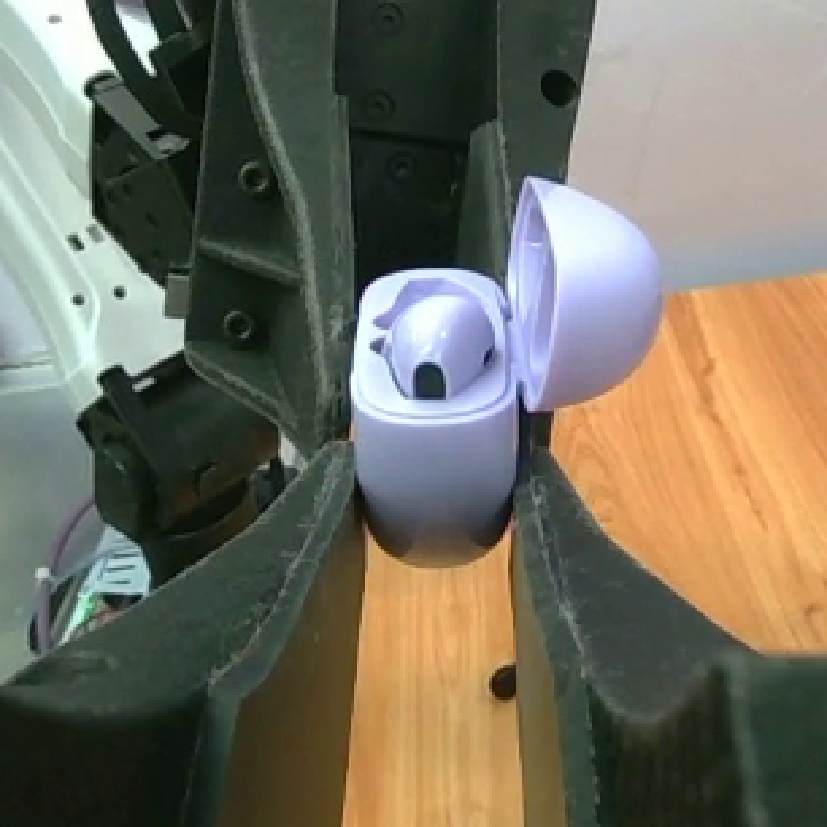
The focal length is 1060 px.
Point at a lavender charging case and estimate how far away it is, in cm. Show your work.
Location: (455, 352)
Opposite edges: (362, 501), (602, 205)
Size in the image = √((602 − 362)² + (501 − 205)²) = 381 px
Real size ≈ 4.6 cm
Depth = focal length × real size / size in the image = 1060 × 4.6 / 381 = 12.8 cm
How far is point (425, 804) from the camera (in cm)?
44.4
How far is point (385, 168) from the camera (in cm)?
22.1
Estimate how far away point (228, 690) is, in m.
0.068
